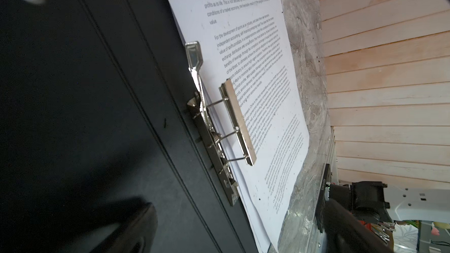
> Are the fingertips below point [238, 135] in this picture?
Yes
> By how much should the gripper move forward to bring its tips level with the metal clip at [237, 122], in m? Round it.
0.05 metres
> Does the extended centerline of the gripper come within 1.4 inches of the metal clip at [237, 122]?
Yes
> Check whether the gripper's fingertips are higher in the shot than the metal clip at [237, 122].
No
